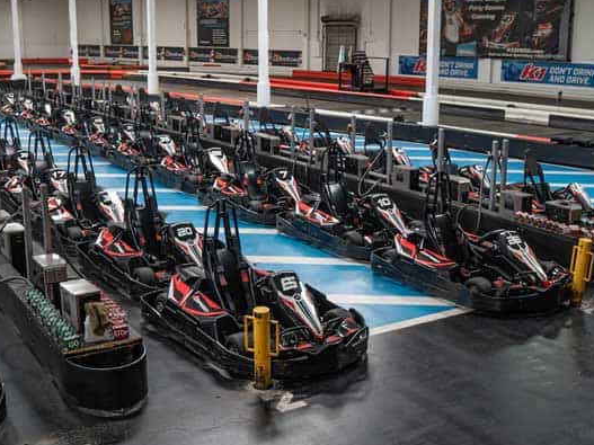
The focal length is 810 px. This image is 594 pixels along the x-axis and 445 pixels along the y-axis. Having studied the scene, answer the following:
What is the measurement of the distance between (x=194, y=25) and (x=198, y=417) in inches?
1464

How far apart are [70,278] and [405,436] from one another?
292 cm

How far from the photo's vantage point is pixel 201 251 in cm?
752

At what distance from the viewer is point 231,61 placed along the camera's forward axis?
124 feet

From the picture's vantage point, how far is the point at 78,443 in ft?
16.2

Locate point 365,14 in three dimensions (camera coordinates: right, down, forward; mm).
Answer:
(2637, -7980, 30906)

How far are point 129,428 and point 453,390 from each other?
7.32ft

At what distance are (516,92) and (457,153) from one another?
10225 mm

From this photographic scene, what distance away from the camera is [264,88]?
1988cm

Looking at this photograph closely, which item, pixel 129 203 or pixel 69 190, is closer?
pixel 129 203

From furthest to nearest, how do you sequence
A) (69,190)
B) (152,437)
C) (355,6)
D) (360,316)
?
(355,6)
(69,190)
(360,316)
(152,437)

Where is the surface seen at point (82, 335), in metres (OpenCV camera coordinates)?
(-1.46, 0.77, 5.51)

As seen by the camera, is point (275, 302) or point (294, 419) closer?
point (294, 419)

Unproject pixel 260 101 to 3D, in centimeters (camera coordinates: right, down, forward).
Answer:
(-89, -299, 2004)

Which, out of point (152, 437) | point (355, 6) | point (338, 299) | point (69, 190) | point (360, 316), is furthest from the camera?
point (355, 6)

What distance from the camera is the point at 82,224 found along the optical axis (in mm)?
9091

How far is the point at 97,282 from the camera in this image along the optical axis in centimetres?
819

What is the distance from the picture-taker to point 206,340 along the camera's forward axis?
612cm

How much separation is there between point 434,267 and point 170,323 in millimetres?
2622

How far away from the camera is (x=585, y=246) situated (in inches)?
286

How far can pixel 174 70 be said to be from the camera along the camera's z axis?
39540 mm

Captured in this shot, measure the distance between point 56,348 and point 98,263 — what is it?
9.21 feet

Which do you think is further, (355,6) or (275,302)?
(355,6)
